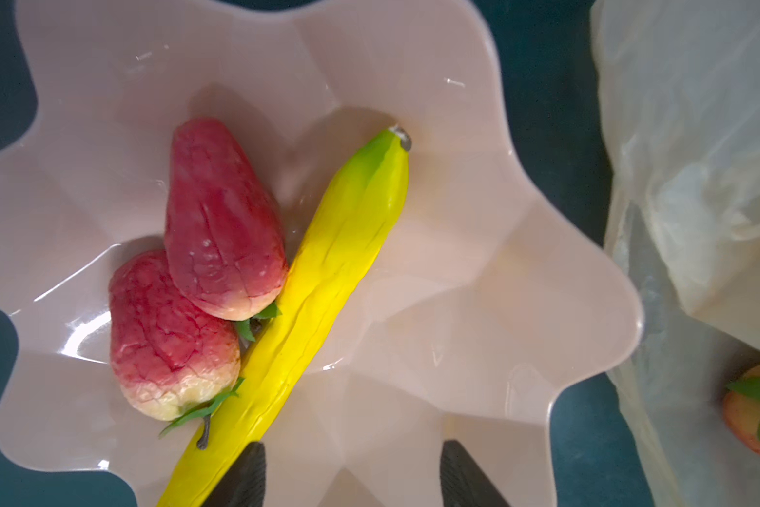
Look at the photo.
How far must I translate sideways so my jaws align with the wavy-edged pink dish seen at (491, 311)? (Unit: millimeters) right 59 mm
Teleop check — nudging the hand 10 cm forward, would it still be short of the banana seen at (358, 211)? nope
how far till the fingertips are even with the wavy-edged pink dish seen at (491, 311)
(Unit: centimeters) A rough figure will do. 6 cm
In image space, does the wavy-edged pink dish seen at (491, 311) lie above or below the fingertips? above
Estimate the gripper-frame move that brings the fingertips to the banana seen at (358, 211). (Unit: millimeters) right 3 mm / up 58 mm / forward 49 mm
